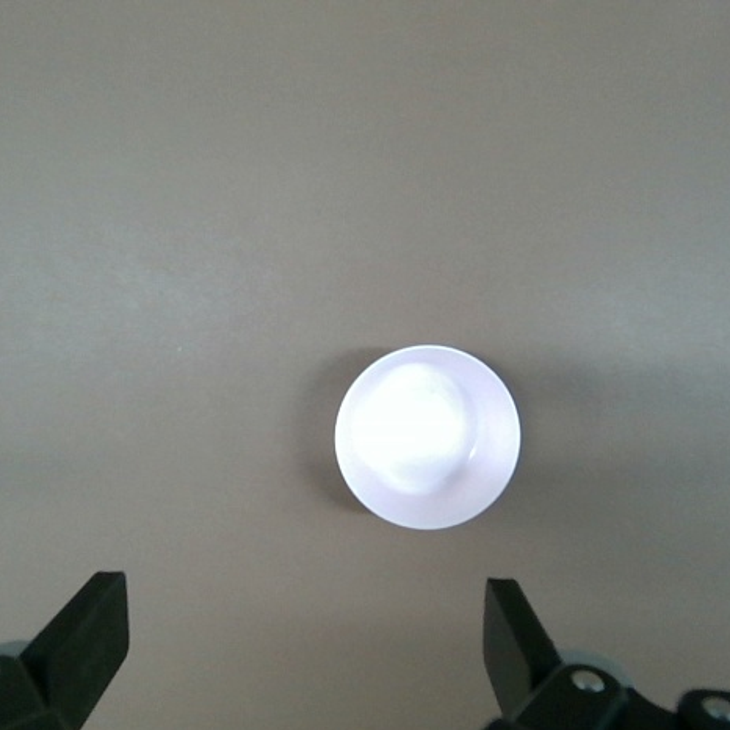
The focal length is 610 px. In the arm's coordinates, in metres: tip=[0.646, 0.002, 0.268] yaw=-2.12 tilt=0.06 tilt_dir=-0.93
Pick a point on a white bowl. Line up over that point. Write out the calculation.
White bowl: pixel (428, 426)
Spot straight below the gripper: (322, 458)
Offset right in the image ≈ 0.076 m
Offset up in the image ≈ 0.022 m
Image right, in the arm's axes = (cos(yaw), sin(yaw)) = (cos(-2.12), sin(-2.12)) = (-0.522, -0.853)
Image up, in the arm's axes = (-sin(yaw), cos(yaw)) = (0.853, -0.522)
Move = offset right × image right + offset up × image up = 0.076 × (-0.522, -0.853) + 0.022 × (0.853, -0.522) = (-0.021, -0.076) m
Goal = tip + move = (0.646, 0.002) + (-0.021, -0.076) = (0.625, -0.074) m
Length of the move = √((-0.021)² + (-0.076)²) = 0.079 m
Already lined up (within 0.02 m)? 0.079 ≥ 0.02, so no
